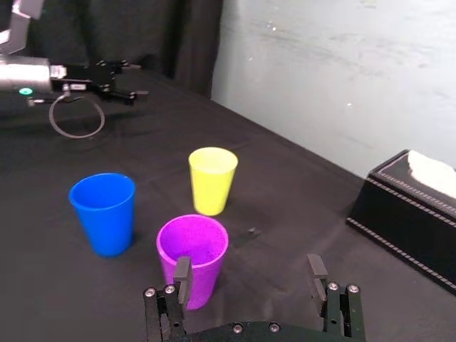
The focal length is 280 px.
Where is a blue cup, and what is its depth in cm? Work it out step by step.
Location: (102, 199)
Opposite edges: (102, 174), (102, 255)
Apparent size = 255 - 174 = 81 px
Real size ≈ 9.4 cm
Depth = focal length × real size / apparent size = 280 × 9.4 / 81 = 32.5 cm
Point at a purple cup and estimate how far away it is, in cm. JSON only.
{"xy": [197, 236], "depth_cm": 29.3}
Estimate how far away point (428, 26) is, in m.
0.591
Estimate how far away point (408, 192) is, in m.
0.339
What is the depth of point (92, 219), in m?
0.281
